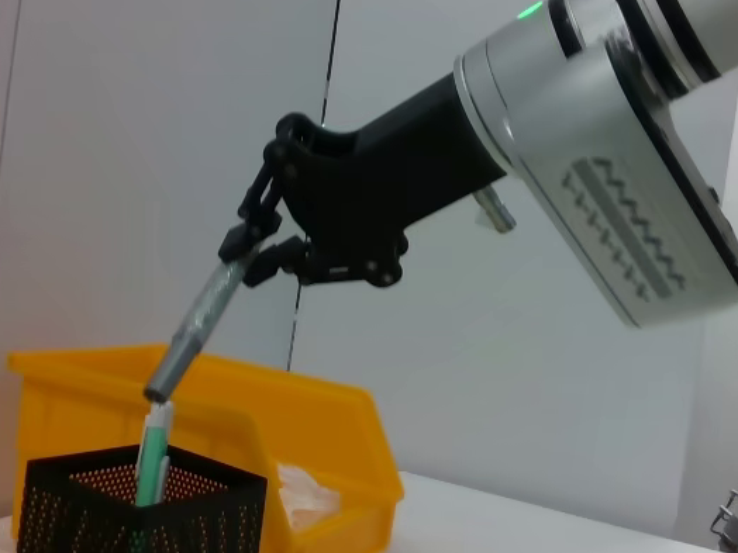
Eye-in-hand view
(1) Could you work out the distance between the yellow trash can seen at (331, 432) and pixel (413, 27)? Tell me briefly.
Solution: Estimated: 18.3 in.
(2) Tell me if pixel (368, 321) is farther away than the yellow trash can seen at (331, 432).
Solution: yes
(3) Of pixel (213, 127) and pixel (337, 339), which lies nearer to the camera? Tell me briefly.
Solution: pixel (213, 127)
